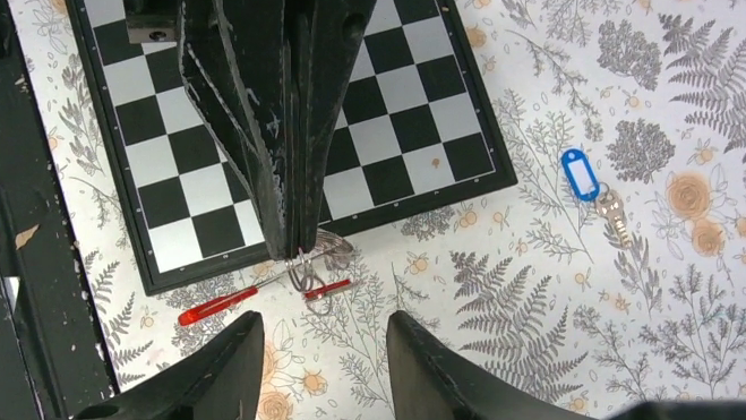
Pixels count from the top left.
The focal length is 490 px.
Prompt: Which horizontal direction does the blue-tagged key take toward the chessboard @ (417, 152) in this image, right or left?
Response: Left

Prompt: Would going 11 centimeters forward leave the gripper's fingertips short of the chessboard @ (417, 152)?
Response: Yes

